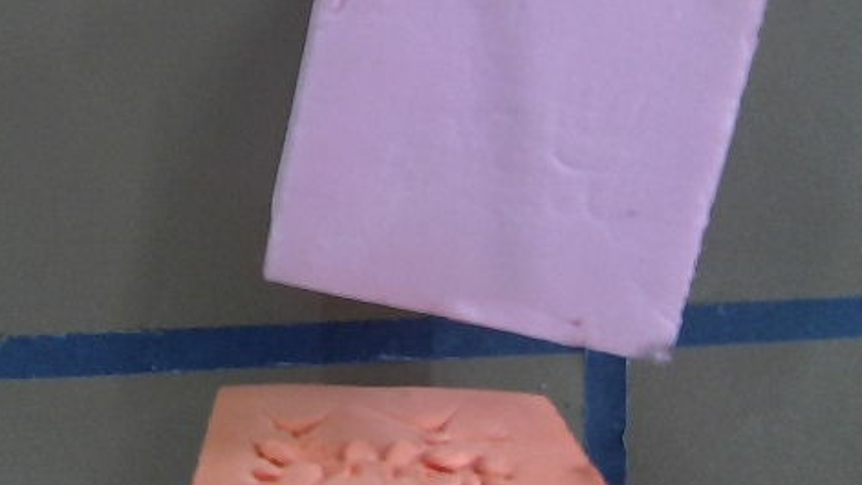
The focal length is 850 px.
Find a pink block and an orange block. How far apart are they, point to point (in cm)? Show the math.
Pink block: pixel (524, 75), depth ≈ 11.9 cm
Orange block: pixel (324, 484), depth ≈ 12.0 cm
Gap in the image plane ≈ 6.4 cm
Depth gap = 12.0 - 11.9 = 0.1 cm
Straight-line distance = √(gap in the image plane² + depth gap²) = √(6.4² + 0.1²) = 6.4 cm
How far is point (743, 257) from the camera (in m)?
0.19
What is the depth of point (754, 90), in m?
0.18
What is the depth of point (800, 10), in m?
0.18
